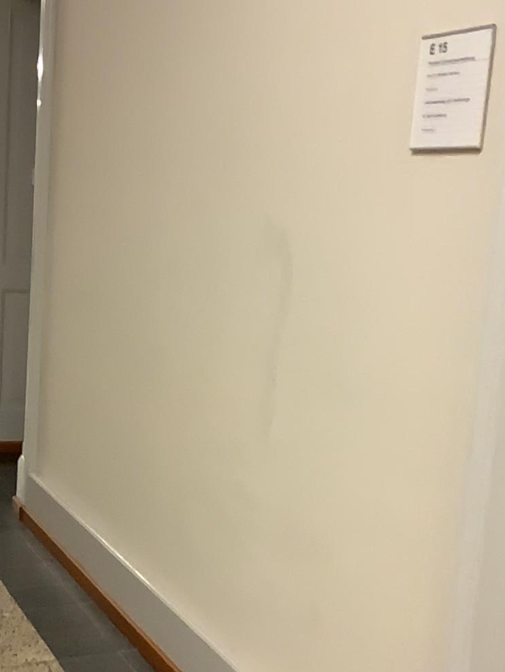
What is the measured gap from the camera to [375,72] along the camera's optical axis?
90.7 inches

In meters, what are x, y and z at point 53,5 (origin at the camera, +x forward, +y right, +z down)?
(4.47, -0.81, -1.35)

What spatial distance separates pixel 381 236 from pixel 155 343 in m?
1.23

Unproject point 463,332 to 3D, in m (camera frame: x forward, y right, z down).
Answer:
(2.05, 0.39, 0.00)

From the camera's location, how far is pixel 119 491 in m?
3.62

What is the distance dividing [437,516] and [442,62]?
2.86 ft

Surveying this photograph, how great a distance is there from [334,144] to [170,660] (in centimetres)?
161

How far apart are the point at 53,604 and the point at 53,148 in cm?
183

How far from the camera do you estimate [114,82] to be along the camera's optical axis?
3737 mm

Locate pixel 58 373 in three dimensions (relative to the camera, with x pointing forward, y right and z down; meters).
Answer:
(4.22, -0.76, 0.15)

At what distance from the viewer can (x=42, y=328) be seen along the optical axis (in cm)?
433

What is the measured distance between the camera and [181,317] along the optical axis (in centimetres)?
318

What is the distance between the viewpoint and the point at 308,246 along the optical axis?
253 centimetres

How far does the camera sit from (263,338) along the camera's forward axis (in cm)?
273

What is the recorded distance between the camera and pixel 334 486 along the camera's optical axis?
2.42 m

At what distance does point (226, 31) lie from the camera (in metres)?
2.92
